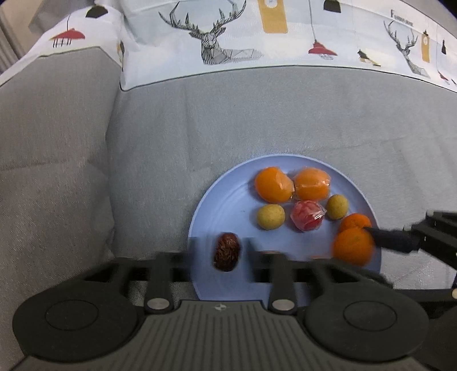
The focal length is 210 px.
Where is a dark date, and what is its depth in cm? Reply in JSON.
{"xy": [227, 247], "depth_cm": 14.1}
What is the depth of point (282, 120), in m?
0.287
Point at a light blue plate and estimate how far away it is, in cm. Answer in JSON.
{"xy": [229, 206], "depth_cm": 22.0}
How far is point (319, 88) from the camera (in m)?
0.319
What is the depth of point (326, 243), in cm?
20.0
